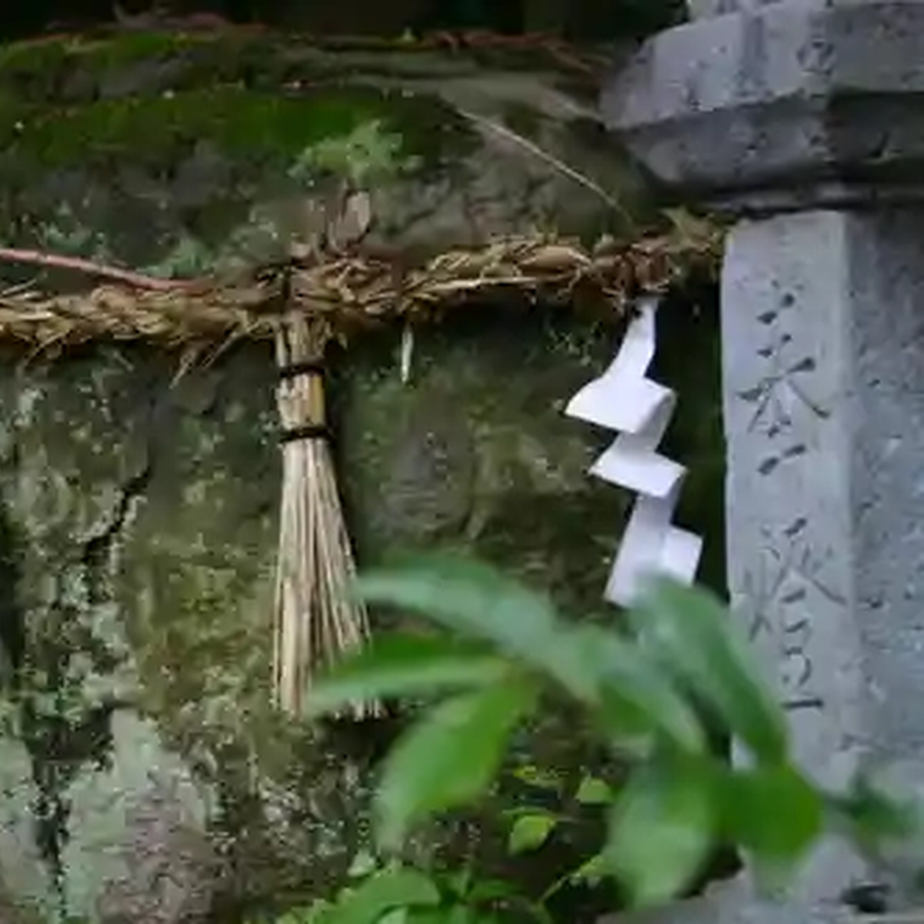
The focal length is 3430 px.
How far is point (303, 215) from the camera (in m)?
2.80
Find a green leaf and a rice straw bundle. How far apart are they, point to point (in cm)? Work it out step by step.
Green leaf: pixel (484, 614), depth ≈ 179.4 cm
Rice straw bundle: pixel (309, 528), depth ≈ 273.0 cm
Difference across the image ≈ 7.5 cm
Depth difference = 273.0 − 179.4 = 93.6 cm
Distance = √(difference across the image² + depth difference²) = √(7.5² + 93.6²) = 93.9 cm
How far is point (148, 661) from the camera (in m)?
2.87
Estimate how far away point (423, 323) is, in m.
2.76
